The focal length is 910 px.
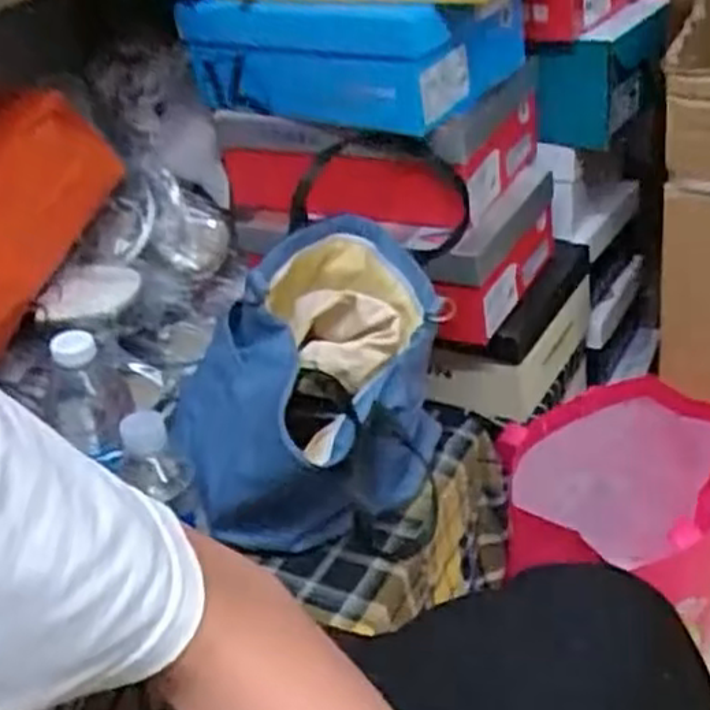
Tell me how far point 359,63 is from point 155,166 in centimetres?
33.1

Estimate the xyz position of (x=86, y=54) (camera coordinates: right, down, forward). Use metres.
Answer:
(-0.342, -0.385, 1.191)

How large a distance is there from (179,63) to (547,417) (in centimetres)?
60.2

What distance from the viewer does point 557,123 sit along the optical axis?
1.034 m

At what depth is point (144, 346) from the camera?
3.346 ft

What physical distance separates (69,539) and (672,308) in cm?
87.3

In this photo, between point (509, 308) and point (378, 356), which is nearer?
point (378, 356)

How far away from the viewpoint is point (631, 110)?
1.041m

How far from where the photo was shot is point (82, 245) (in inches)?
38.86

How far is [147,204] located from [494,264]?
39.7 centimetres

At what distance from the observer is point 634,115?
105.0 cm

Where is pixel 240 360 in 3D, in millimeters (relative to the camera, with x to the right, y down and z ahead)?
(-100, 5, 806)

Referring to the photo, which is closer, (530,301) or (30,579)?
(30,579)

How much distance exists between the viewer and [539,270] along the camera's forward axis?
1.033 m

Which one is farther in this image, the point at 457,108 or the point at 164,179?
the point at 164,179

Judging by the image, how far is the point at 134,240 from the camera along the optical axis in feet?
3.383

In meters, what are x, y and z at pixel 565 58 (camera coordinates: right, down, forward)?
(0.232, -0.327, 1.000)

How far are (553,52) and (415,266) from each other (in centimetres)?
34.7

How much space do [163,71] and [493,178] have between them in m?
0.461

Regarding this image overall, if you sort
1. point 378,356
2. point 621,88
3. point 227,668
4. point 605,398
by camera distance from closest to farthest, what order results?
point 227,668, point 378,356, point 605,398, point 621,88

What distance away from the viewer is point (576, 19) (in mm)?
996

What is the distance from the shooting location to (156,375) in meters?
0.976

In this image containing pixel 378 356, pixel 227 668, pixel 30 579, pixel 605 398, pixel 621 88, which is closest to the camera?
pixel 30 579
